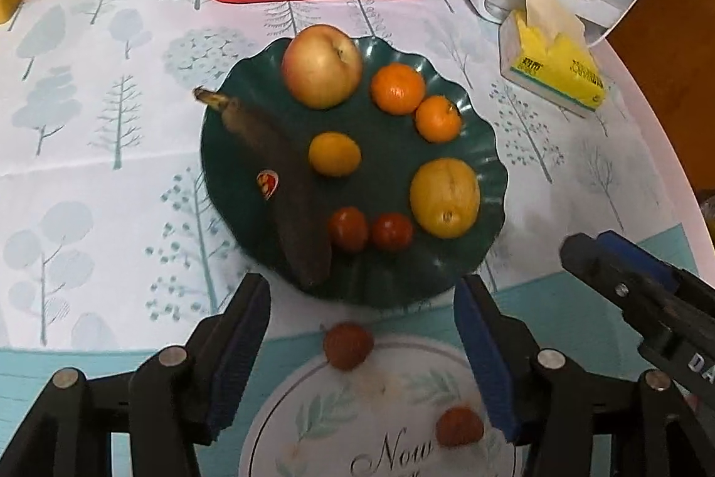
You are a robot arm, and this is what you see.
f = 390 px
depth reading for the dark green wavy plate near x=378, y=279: 0.253 m.
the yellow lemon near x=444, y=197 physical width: 0.050 m.
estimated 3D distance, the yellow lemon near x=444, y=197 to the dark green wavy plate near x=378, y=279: 0.071 m.
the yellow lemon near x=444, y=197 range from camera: 0.255 m.
